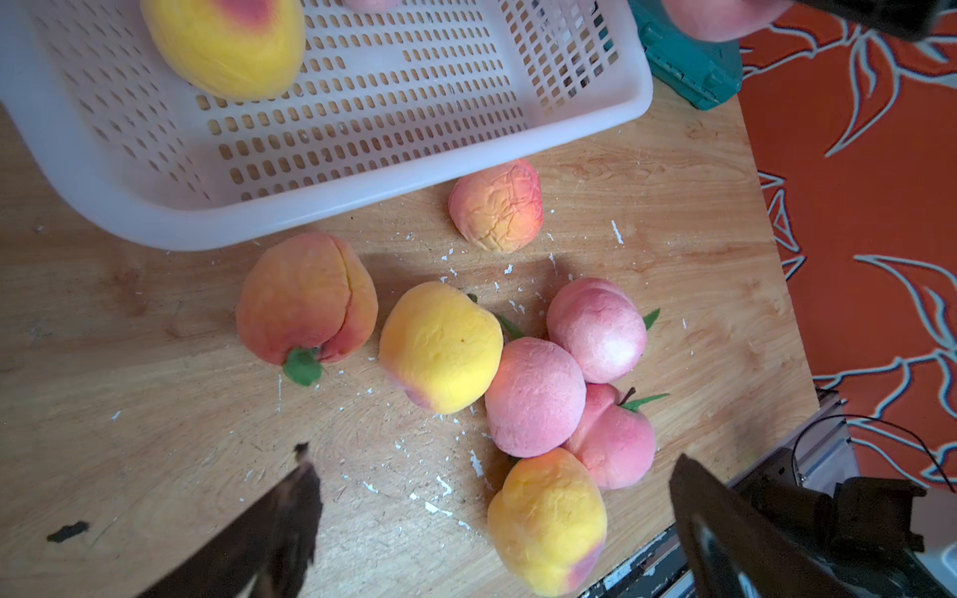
**When adding a border on one side to centre the green leaf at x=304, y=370, which side is left without a border, right or left? Return JSON.**
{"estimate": "right"}

**In Hebrew reading order, which of the green leaf or the orange peach at x=496, y=213 would be read first? Return JSON.**
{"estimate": "the orange peach"}

**Scanning this photo from bottom to top, which do you reach first, the green leaf or the orange peach at x=496, y=213? Return JSON.**
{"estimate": "the green leaf"}

